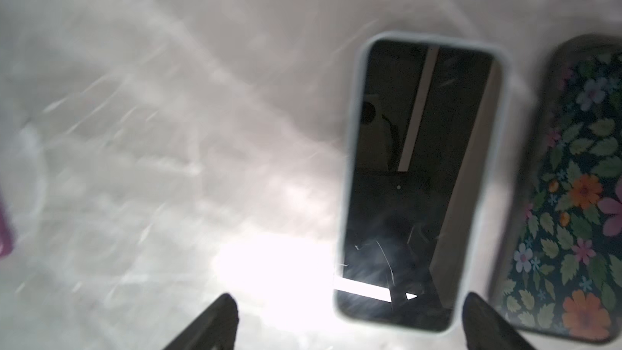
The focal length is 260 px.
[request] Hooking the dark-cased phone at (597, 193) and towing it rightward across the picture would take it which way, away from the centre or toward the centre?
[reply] Away from the centre
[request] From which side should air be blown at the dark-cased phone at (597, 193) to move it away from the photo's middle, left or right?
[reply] Left
